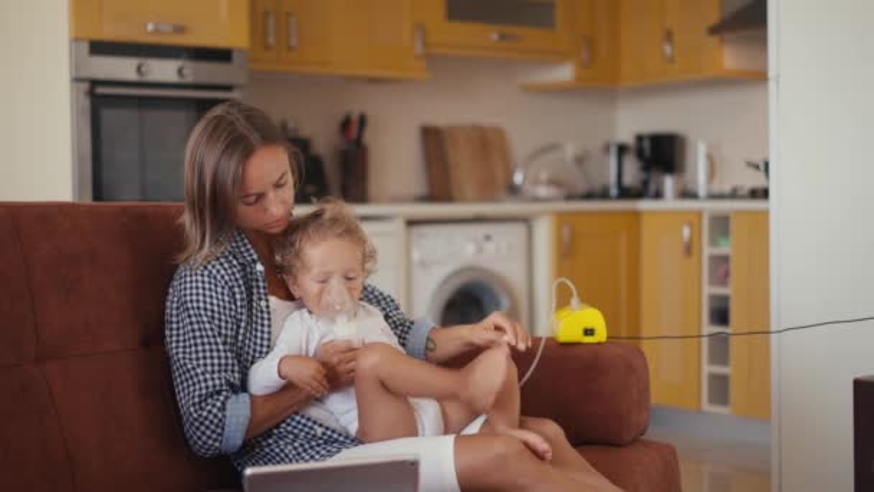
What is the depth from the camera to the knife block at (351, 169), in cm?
460.2
